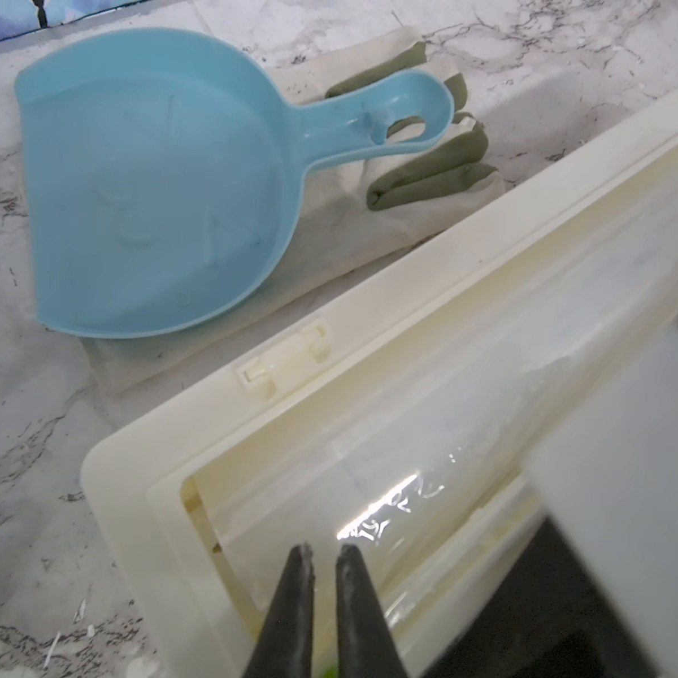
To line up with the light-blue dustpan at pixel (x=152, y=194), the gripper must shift left.
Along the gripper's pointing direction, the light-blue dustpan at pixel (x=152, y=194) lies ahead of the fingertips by 14.0 cm.
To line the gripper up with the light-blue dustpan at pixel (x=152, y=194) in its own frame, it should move 8.4 cm left and 6.6 cm up.
